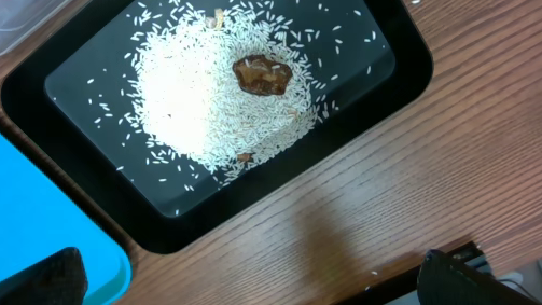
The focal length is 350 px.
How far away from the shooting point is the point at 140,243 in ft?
0.967

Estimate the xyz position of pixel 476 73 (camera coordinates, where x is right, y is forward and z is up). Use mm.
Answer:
(170, 296, 66)

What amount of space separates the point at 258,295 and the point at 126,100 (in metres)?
0.241

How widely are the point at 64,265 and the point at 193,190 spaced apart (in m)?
0.238

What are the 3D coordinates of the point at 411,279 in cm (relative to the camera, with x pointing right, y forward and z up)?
(13.9, 36.1, -12.7)

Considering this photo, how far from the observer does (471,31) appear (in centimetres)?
28.2

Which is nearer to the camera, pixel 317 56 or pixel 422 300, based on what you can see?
pixel 422 300

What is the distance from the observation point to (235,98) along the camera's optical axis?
28.6 centimetres

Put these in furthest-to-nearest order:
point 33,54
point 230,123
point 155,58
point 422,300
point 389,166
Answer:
point 389,166
point 230,123
point 155,58
point 33,54
point 422,300

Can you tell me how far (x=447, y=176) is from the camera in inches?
13.11

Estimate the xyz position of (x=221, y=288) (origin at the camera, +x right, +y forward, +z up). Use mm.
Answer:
(-53, 369, -142)

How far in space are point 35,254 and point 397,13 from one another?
15.37 inches

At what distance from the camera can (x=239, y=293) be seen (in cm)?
37.3

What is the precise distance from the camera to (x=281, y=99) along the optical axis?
0.290m

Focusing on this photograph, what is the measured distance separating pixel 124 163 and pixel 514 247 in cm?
39.1

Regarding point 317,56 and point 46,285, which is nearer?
point 46,285

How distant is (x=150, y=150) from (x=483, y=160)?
300 millimetres

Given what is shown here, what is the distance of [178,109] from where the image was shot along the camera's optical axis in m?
0.286

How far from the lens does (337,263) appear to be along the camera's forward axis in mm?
365

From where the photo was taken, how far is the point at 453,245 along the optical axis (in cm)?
36.4

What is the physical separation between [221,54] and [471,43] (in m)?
0.201

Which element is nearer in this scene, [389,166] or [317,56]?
[317,56]

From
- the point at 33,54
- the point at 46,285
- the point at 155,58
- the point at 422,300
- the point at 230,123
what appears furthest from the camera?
the point at 230,123
